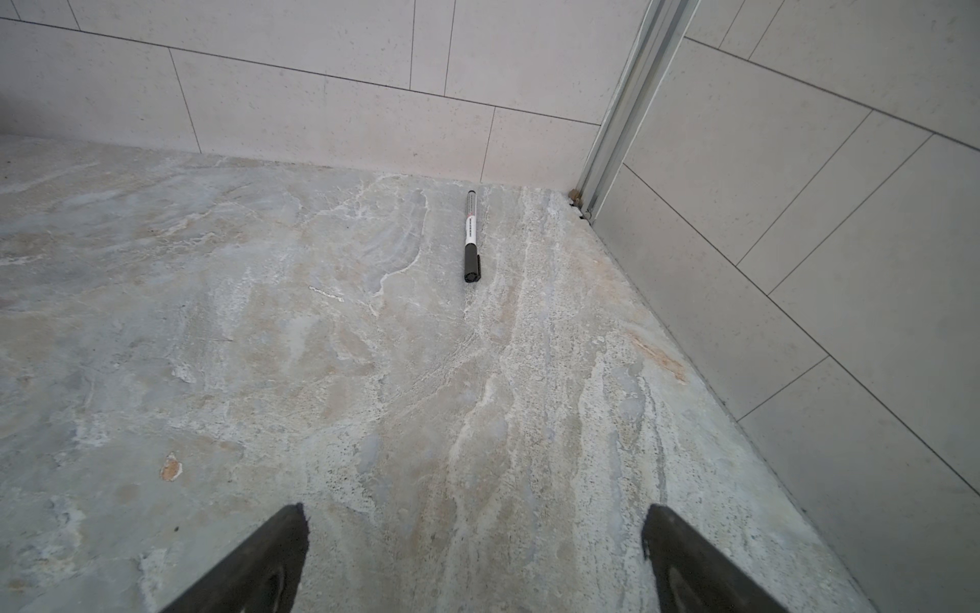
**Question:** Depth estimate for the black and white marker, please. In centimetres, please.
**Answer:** about 28.8 cm

